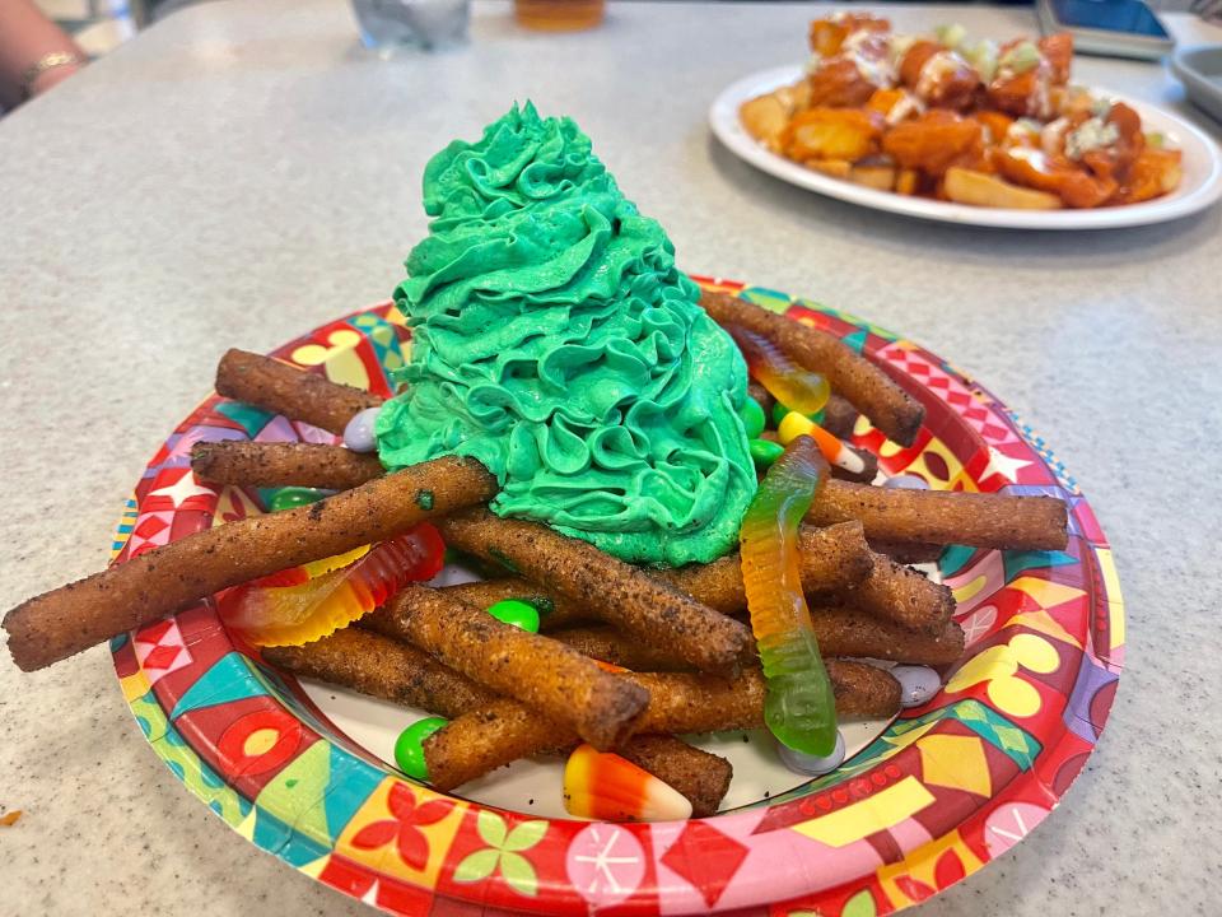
Looking at the candy corn at (618, 790), how wide is it (centimeters)? 1.2cm
Looking at the green frosting swirl at (567, 352), how wide is it (centimeters)? 8.0cm
How long is the candy corn at (618, 790) please (centimeters)? 2.4cm
Give the depth of the candy corn at (618, 790) relative to the camera. Measure in centimeters. 21.5cm
